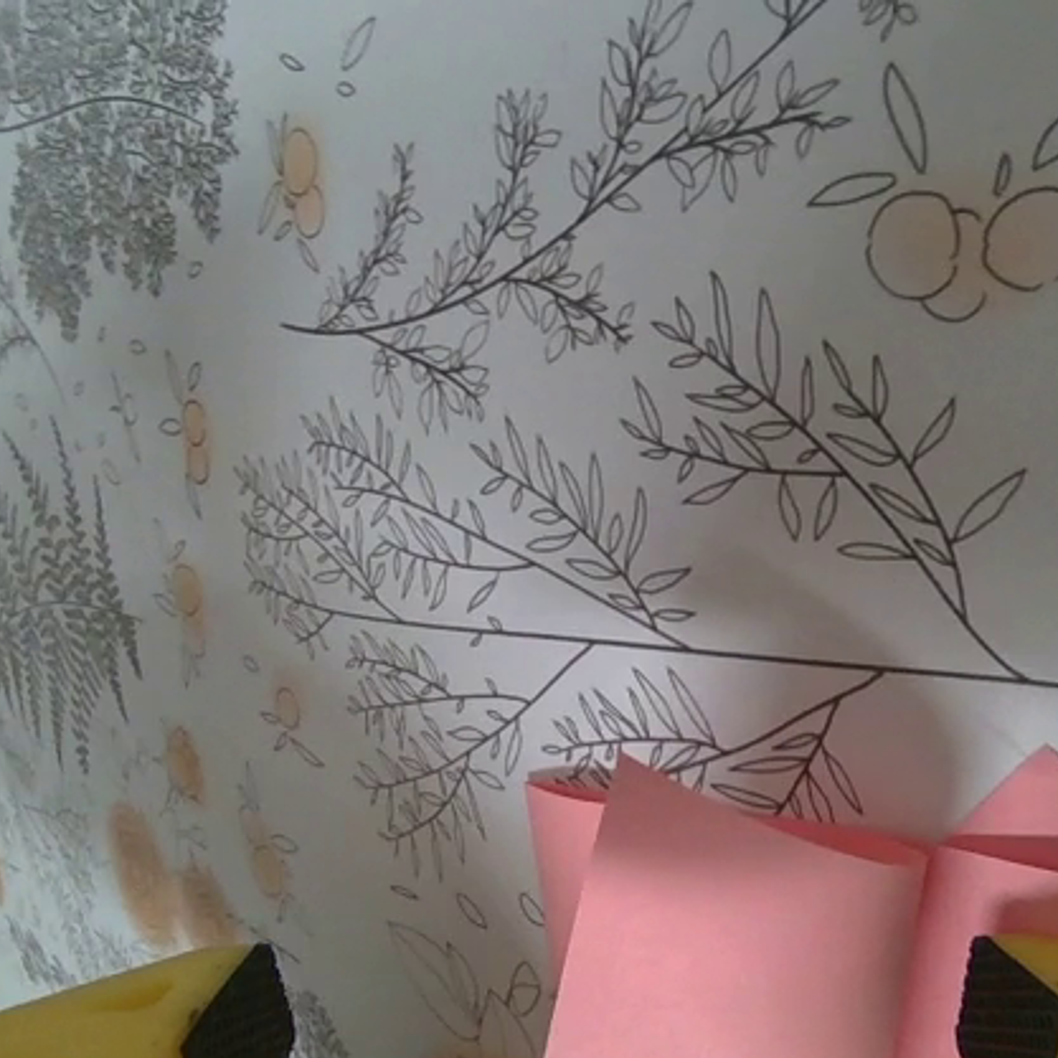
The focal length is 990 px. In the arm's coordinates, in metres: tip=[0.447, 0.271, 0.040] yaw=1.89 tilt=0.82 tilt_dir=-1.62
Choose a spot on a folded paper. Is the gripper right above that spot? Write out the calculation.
Folded paper: pixel (749, 1016)
Going straight down, the gripper lands at: (687, 952)
Gap right in the picture ≈ 0.005 m
Gap up in the picture ≈ -0.006 m
Picture right, in the arm's axes = (cos(yaw), sin(yaw)) = (cos(1.89), sin(1.89)) = (-0.314, 0.949)
Picture up, in the arm's axes = (-sin(yaw), cos(yaw)) = (-0.949, -0.314)
Move = gap right × picture right + gap up × picture up = 0.005 × (-0.314, 0.949) + (-0.006) × (-0.949, -0.314) = (0.004, 0.007) m
Target = tip + move = (0.447, 0.271) + (0.004, 0.007) = (0.451, 0.278) m
Length of the move = √(0.004² + 0.007²) = 0.008 m
Lined up (within 0.02 m)? 0.008 < 0.02, so yes
